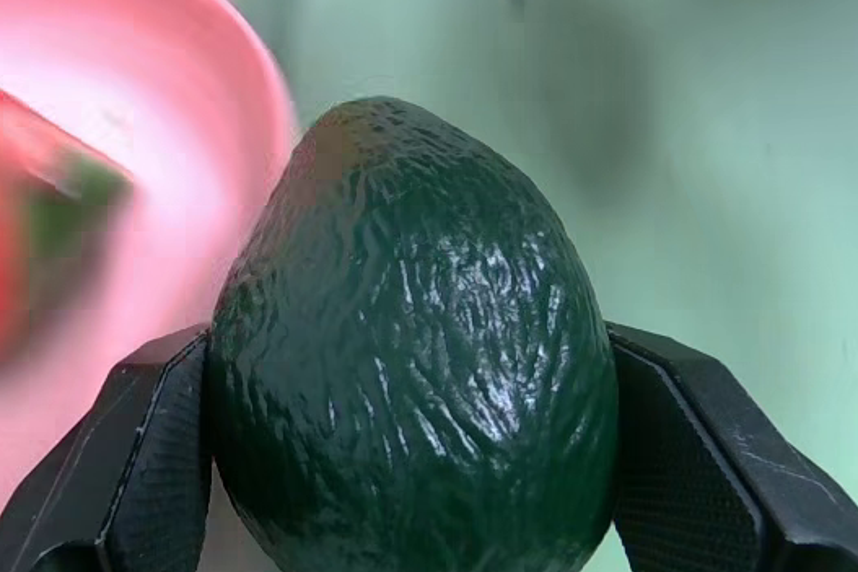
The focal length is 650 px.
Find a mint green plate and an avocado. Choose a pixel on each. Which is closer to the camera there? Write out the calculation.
Mint green plate: at (673, 88), depth ≈ 16.8 cm
Avocado: at (412, 380), depth ≈ 7.0 cm
Comparison: 7.0 < 16.8
Closer to the camera: avocado
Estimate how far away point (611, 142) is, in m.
0.163
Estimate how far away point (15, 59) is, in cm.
19.8
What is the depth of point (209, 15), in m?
0.172
